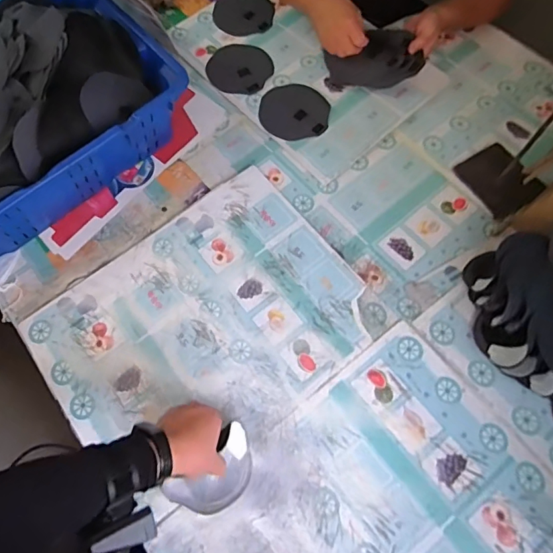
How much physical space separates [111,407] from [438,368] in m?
0.538

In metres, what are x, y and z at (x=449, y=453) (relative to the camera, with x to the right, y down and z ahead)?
(0.248, 0.257, 0.824)

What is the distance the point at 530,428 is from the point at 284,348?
388 mm

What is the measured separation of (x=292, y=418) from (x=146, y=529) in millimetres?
334

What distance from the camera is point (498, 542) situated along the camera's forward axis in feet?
2.633

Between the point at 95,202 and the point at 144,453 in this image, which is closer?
the point at 144,453

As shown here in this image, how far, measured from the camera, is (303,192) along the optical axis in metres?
0.937

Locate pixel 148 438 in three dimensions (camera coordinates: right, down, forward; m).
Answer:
(-0.147, 0.176, 0.536)

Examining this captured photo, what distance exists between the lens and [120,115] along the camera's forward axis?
0.800 metres

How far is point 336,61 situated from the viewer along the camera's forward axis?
1.022 metres

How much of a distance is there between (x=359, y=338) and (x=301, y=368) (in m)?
0.111

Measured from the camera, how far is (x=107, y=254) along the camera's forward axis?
85.6 centimetres

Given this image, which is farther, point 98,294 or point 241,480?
point 98,294

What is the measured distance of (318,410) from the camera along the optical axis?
819 millimetres

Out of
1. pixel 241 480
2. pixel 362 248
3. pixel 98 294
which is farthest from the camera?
pixel 362 248

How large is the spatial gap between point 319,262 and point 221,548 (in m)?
0.469

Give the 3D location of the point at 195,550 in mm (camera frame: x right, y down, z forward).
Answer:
(-127, 389, 737)

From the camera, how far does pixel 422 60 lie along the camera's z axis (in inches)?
38.74

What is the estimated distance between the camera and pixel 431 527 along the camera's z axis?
792 mm

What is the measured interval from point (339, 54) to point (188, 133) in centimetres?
36.0

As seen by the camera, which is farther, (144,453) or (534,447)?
(534,447)

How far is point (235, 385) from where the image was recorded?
0.808 metres

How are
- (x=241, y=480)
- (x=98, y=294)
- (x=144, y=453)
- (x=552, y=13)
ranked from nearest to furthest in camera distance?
(x=144, y=453), (x=241, y=480), (x=98, y=294), (x=552, y=13)
